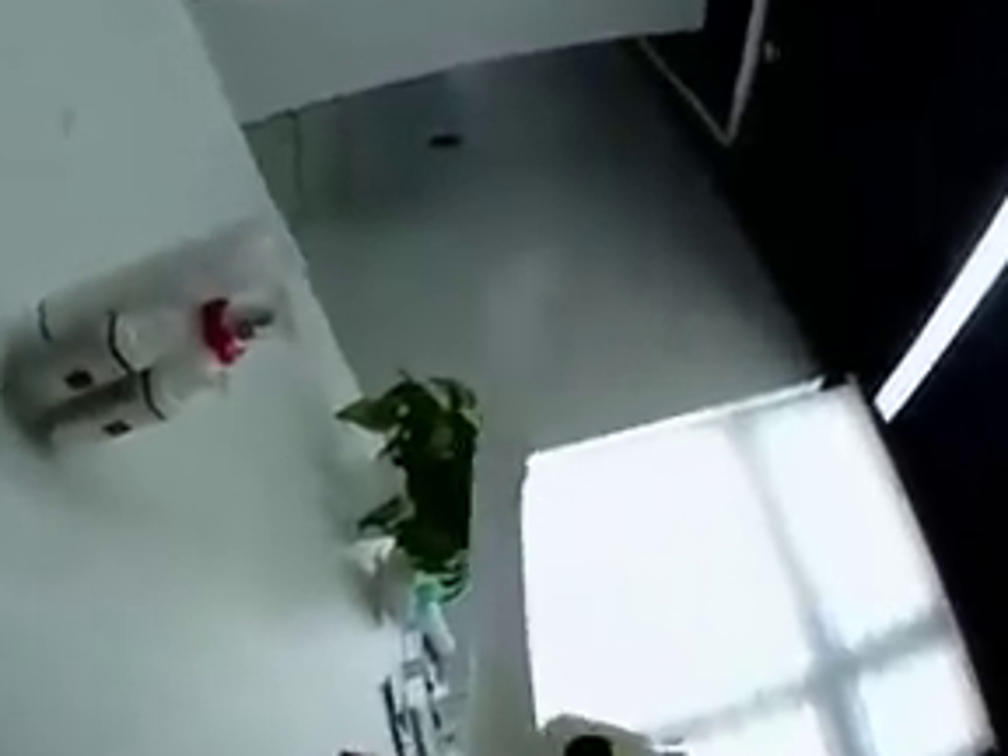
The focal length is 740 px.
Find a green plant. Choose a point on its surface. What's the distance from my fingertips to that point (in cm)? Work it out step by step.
Where the fingertips would meet: pixel (481, 751), depth ≈ 12.4 cm
Green plant: pixel (425, 414), depth ≈ 129.6 cm
Ahead = object depth - fingertip depth = 129.6 - 12.4 = 117.2 cm
Right of the fingertips ≈ -12.1 cm
Down from the fingertips ≈ -14.2 cm
Distance = √(ahead² + right² + down²) = √(117.2² + (-12.1)² + (-14.2)²) = 118.7 cm
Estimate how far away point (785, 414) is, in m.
2.93
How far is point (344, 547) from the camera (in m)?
1.25
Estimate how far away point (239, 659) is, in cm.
62.4
